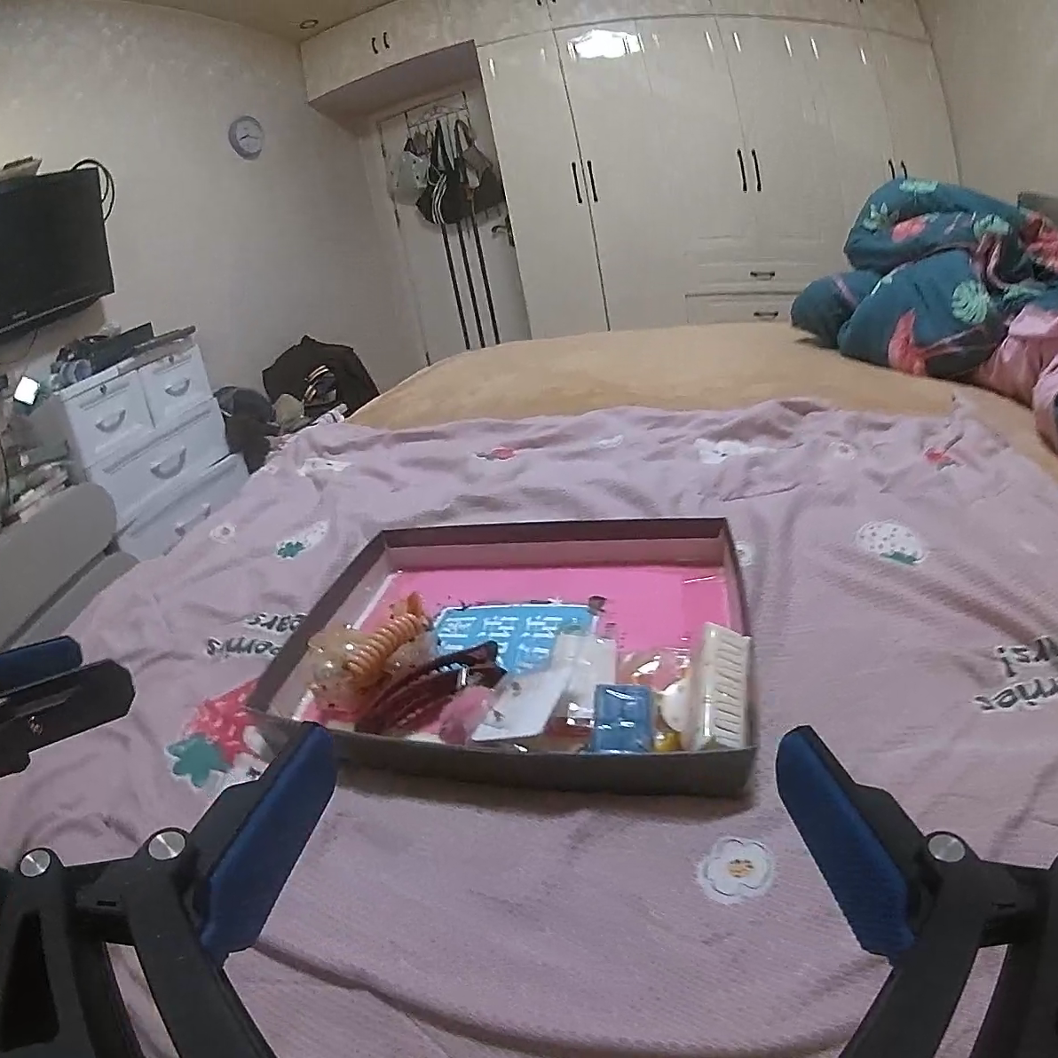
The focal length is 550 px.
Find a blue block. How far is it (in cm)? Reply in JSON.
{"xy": [620, 718], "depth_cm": 26.2}
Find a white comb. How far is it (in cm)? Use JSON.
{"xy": [727, 685], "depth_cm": 26.0}
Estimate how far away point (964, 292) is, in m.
0.743
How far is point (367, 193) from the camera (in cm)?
265.6
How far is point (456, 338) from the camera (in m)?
3.235
